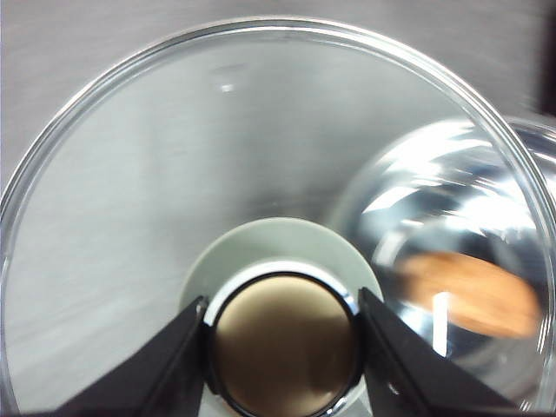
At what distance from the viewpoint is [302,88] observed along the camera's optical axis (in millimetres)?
435

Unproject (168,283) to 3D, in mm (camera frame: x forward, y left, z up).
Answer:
(395, 120, -76)

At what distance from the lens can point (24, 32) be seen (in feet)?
1.458

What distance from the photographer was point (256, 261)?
0.120m

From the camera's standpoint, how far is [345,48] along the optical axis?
0.175 metres

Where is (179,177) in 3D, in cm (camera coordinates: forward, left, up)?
(41.5, 11.5, 3.2)

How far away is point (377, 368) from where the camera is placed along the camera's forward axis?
0.090 metres

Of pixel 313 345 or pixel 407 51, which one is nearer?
pixel 313 345

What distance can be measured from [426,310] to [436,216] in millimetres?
78

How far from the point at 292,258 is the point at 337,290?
15 millimetres

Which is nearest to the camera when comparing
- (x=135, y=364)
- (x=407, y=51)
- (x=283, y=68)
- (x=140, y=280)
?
(x=135, y=364)

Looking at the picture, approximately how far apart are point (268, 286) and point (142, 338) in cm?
32.9

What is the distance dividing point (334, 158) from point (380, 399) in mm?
347

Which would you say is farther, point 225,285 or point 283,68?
point 283,68

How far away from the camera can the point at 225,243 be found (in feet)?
0.420

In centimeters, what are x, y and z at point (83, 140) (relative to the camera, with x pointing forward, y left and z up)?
(42.1, 21.8, 7.2)

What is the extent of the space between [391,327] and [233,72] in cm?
39.4

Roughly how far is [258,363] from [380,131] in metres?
0.362

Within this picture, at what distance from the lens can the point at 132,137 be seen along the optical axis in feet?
1.386

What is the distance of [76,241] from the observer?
402mm

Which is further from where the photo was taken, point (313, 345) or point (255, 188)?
point (255, 188)

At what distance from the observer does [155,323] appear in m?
0.388

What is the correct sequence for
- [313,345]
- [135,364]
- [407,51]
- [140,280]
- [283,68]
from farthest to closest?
[283,68]
[140,280]
[407,51]
[313,345]
[135,364]
